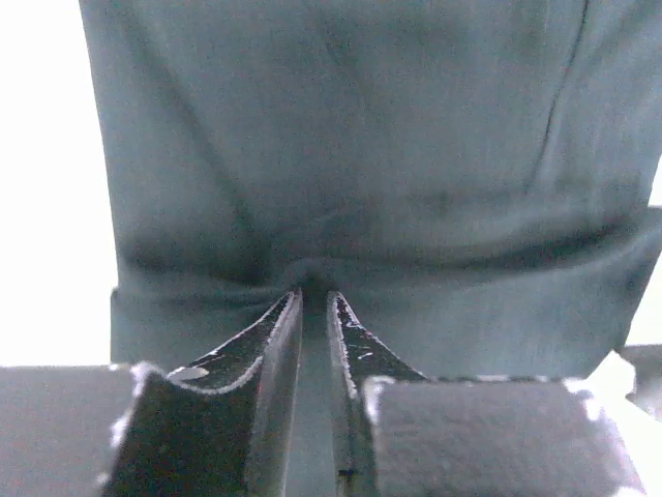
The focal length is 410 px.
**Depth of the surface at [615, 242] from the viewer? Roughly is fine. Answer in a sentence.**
As far as I can tell, the surface at [615, 242] is 8 inches from the camera.

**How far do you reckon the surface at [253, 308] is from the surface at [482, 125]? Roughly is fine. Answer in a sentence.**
Between the surface at [253, 308] and the surface at [482, 125], the distance is 5 inches.

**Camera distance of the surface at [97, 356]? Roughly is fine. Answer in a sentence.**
The z-distance from the camera to the surface at [97, 356] is 6 inches.

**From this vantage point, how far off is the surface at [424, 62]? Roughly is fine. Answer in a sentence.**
Seen from the camera, the surface at [424, 62] lies at a depth of 6 inches.

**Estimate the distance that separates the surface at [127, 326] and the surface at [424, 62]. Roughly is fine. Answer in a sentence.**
As the crow flies, the surface at [127, 326] to the surface at [424, 62] is 6 inches.

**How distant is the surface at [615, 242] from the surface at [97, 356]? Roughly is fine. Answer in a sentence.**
The vector from the surface at [97, 356] to the surface at [615, 242] has a length of 10 inches.

